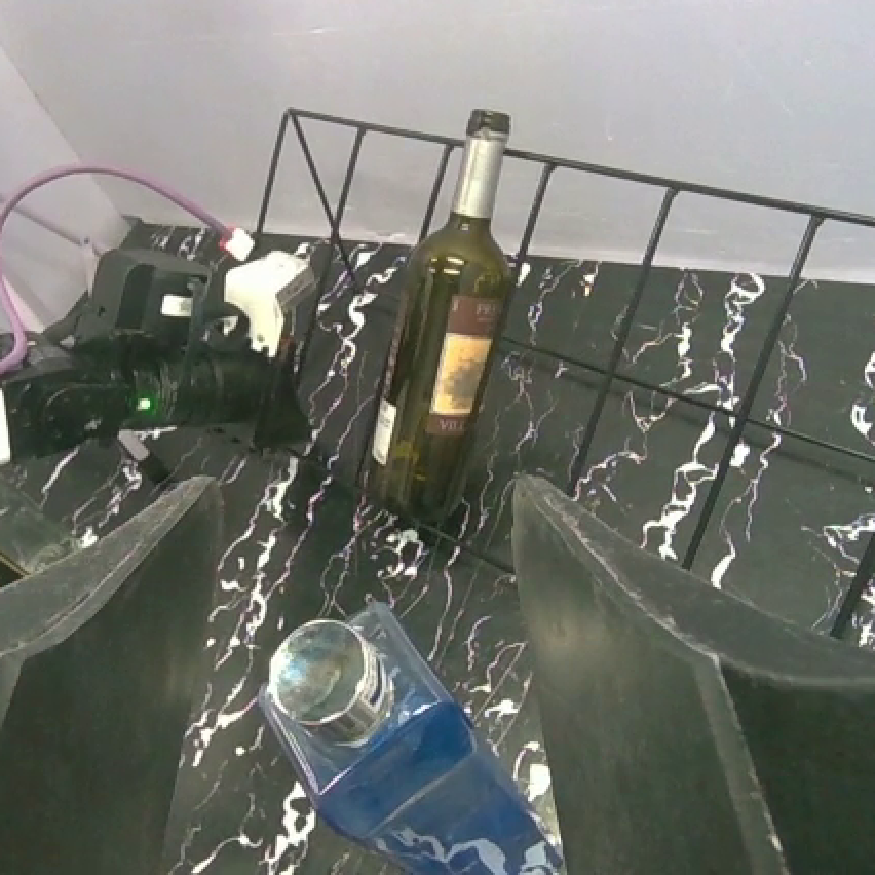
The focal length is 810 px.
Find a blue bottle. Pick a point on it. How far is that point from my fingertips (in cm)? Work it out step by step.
Where the fingertips would meet: pixel (364, 497), depth ~ 14.9 cm
Blue bottle: pixel (393, 763), depth ~ 27.1 cm
Ahead = object depth - fingertip depth = 27.1 - 14.9 = 12.2 cm
Right of the fingertips ~ 0.8 cm
Down from the fingertips ~ 10.6 cm
Distance = sqrt(ahead**2 + right**2 + down**2) = sqrt(12.2**2 + 0.8**2 + 10.6**2) = 16.2 cm
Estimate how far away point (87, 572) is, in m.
0.096
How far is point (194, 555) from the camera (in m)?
0.127
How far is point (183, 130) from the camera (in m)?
0.878
